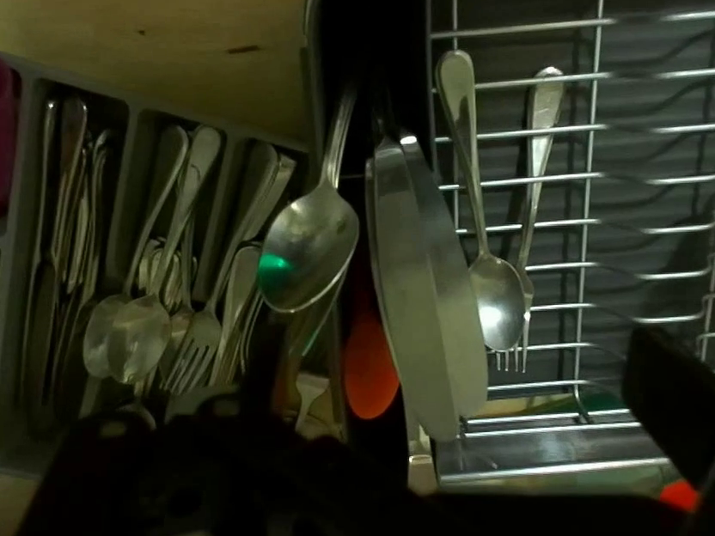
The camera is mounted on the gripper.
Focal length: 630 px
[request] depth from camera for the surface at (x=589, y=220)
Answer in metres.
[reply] 0.420 metres
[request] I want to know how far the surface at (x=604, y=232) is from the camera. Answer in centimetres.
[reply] 42.7 centimetres
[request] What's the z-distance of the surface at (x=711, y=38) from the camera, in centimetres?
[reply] 38.7 centimetres
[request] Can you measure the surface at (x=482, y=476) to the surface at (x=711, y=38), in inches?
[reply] 11.9 inches
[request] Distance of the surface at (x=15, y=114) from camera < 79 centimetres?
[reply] Yes
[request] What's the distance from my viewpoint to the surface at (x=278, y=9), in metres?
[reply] 0.410 metres
